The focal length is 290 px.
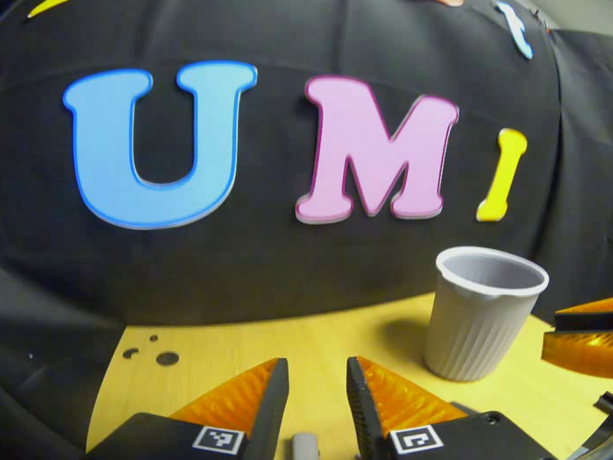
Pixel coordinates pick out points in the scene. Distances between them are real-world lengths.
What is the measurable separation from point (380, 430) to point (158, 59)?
1.886 ft

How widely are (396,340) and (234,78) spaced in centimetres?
67.7

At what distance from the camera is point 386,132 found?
0.517m

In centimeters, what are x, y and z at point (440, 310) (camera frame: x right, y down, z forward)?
(23.0, 15.8, 42.6)

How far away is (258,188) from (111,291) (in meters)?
0.402

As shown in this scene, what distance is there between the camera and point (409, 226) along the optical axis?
0.618 meters

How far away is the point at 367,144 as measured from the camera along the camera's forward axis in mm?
517

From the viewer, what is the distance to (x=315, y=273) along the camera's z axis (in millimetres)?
594

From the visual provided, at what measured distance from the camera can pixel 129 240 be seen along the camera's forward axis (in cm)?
45.6

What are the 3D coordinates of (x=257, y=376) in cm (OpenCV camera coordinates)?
(-2.5, 8.2, 12.1)

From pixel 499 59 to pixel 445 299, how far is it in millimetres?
766

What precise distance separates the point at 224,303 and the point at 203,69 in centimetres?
52.0

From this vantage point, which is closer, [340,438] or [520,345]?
[340,438]

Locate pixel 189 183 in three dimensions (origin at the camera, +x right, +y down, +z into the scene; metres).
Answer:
(-0.201, -0.091, 0.448)

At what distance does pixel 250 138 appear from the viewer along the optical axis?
0.457 m

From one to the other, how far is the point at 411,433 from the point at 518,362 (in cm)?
62.3

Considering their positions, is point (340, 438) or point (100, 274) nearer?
point (340, 438)

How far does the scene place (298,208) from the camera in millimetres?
528

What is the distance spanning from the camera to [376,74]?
0.465 meters

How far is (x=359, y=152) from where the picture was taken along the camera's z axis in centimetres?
51.9
